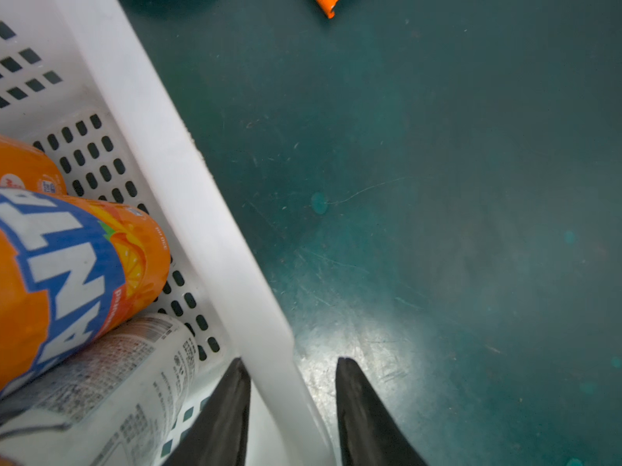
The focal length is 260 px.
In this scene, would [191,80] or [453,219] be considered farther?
[453,219]

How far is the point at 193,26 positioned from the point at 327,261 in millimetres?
182

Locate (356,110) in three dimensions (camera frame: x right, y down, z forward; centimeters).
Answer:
(3.3, -8.6, 19.6)

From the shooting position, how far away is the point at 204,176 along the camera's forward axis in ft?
0.276

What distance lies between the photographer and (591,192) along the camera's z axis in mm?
232

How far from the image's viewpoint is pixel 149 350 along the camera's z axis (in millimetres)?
124

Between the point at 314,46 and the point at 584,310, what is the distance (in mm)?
293

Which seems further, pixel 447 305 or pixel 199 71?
pixel 447 305

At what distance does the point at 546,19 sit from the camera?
0.226m

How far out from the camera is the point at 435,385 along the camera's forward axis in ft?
0.675

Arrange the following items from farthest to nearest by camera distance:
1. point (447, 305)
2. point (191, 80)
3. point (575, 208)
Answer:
point (575, 208), point (447, 305), point (191, 80)

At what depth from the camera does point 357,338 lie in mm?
195

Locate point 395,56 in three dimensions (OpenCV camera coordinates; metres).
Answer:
(0.064, -0.128, 0.202)

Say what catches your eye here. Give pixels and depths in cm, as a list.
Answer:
- white printed can (107, 383): 9.9 cm
- orange can (27, 282): 7.5 cm

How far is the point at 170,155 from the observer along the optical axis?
8.0 centimetres

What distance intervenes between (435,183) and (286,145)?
11.7 cm

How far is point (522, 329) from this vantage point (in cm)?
21.9

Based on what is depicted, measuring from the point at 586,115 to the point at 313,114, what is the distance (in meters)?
0.235
